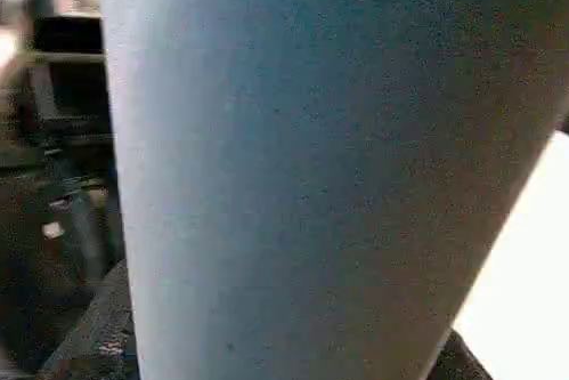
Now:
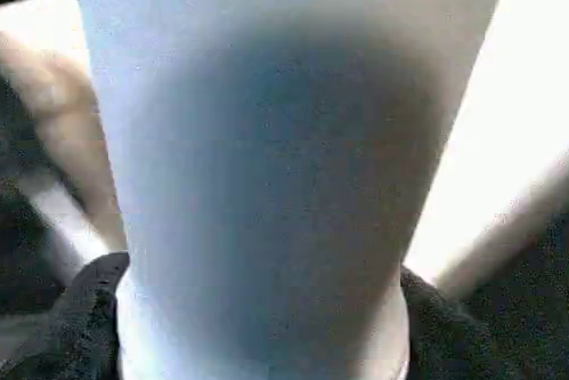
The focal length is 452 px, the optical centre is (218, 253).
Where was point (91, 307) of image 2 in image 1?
on the gripper
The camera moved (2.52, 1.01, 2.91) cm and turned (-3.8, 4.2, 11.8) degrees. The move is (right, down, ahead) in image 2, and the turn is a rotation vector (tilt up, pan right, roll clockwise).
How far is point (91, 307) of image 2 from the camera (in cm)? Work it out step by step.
In image 1: it moves with the camera, so can't triangulate
Depth ≈ 7.9 cm
